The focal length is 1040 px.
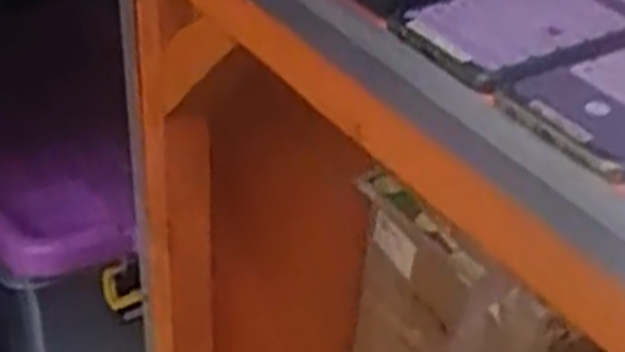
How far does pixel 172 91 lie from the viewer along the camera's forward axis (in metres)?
0.738

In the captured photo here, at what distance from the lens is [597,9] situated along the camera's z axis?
540 millimetres

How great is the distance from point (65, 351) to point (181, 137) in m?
0.492

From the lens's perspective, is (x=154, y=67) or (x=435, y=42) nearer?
(x=435, y=42)

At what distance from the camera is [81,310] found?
114.9 centimetres

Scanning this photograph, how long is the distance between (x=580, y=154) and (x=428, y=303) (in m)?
0.552

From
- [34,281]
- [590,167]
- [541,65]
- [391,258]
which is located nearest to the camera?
[590,167]

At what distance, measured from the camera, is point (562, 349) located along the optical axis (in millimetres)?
803

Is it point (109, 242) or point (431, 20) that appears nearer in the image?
point (431, 20)

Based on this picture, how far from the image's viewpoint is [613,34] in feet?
1.708

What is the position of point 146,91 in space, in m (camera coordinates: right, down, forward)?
(-0.122, -0.062, 0.780)

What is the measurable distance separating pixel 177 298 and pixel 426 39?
0.447m

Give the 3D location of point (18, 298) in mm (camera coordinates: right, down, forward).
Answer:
(-302, 126, 1091)

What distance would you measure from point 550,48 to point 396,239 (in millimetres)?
465

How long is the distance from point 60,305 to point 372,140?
69.1 centimetres

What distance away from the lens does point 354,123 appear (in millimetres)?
545

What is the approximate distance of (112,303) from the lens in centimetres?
111.5

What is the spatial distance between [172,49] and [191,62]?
0.023m

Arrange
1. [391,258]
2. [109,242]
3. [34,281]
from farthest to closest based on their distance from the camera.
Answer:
[109,242]
[34,281]
[391,258]

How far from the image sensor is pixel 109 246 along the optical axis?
1199mm

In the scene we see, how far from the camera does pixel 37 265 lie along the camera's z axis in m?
1.093

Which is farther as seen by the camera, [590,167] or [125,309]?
[125,309]

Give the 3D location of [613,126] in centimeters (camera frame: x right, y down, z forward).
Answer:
(12.9, -2.1, 44.0)
